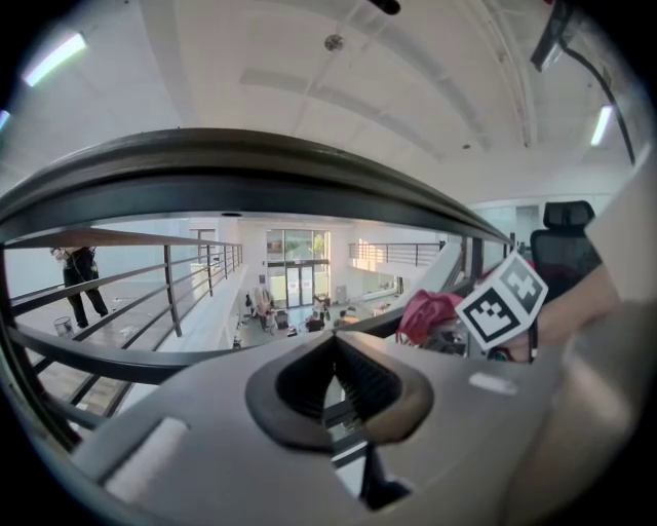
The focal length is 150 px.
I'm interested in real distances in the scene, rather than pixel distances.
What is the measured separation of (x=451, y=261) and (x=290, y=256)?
6.557 metres

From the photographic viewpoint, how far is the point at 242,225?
619.3cm

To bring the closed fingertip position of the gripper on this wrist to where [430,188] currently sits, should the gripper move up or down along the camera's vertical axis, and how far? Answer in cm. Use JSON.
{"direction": "up", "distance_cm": 16.3}

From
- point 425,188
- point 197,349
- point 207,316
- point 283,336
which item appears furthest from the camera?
point 283,336

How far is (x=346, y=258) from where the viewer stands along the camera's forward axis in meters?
8.714

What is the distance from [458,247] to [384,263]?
10.137ft

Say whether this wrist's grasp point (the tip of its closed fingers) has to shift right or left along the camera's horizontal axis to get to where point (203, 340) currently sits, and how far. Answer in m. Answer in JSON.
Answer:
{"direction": "left", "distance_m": 1.045}

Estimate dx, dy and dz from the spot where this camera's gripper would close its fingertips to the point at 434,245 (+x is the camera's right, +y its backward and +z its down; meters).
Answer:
(3.468, -4.341, -0.339)

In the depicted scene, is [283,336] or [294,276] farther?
[294,276]

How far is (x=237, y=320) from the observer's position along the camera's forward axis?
353.2 cm

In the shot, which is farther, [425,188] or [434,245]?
[434,245]

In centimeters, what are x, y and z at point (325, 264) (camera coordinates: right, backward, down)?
(-16.4, -845.7, 59.7)

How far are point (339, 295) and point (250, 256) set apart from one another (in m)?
5.105

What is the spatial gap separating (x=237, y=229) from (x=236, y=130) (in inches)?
280.03

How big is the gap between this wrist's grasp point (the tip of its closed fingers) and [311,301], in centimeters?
844.3

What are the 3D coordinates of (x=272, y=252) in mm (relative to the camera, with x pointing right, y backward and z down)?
(-2677, -7033, -74)

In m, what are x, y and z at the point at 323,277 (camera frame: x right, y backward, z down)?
(-0.278, -8.442, 1.345)

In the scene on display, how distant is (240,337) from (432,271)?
5.042 metres

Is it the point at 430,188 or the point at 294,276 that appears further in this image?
the point at 294,276

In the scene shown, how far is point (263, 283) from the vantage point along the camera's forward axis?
6.682m

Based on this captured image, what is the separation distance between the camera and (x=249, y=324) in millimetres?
5663

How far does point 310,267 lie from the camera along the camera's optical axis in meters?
8.038

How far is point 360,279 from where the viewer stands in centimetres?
921.9

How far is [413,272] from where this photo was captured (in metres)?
5.009

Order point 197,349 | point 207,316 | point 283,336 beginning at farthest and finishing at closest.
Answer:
point 283,336 → point 207,316 → point 197,349

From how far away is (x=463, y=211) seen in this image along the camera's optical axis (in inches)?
10.96

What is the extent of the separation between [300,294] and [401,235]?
18.424 ft
